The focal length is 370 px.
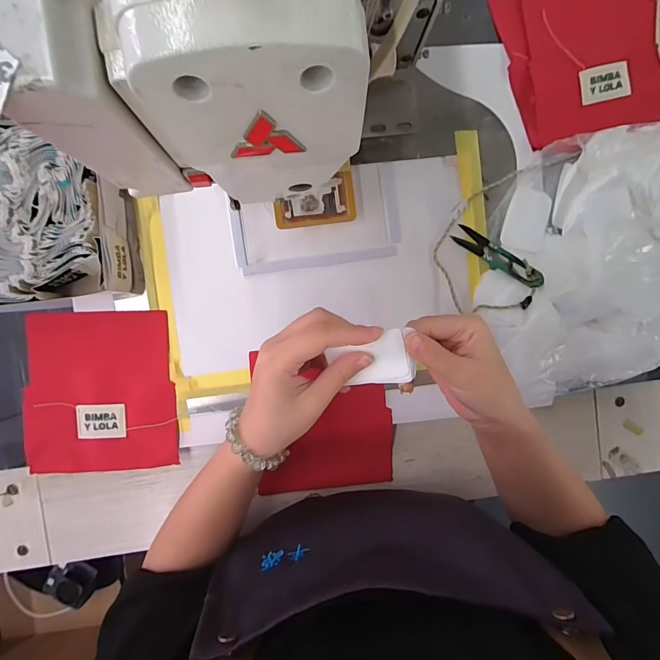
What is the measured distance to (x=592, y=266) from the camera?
0.381 m

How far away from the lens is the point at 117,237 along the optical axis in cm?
35.9

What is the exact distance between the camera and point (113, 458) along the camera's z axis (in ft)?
1.246

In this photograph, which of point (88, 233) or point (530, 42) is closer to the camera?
point (88, 233)

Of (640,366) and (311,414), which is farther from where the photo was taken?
(640,366)

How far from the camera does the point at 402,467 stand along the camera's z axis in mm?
424

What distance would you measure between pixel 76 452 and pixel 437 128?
501mm

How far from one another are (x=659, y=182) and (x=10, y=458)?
0.710m

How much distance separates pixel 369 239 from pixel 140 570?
38.2 centimetres

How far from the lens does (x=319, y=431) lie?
0.384m

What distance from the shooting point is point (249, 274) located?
15.26 inches

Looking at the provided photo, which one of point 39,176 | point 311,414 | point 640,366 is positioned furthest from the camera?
point 640,366

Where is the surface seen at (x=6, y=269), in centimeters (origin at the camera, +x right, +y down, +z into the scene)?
(-29.9, -5.6, 34.2)

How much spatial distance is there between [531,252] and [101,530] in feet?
1.840

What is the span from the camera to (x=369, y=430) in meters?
0.397

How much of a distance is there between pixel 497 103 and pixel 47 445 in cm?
58.8

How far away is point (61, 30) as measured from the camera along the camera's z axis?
0.141 metres

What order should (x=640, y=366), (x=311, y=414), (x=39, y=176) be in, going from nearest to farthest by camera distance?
(x=311, y=414) → (x=39, y=176) → (x=640, y=366)

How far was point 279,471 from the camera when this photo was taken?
0.402m

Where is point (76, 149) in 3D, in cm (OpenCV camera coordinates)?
(-12.8, -9.2, 18.8)

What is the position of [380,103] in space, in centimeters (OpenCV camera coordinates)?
(4.8, -21.8, 35.5)

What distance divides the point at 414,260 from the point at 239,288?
187 millimetres
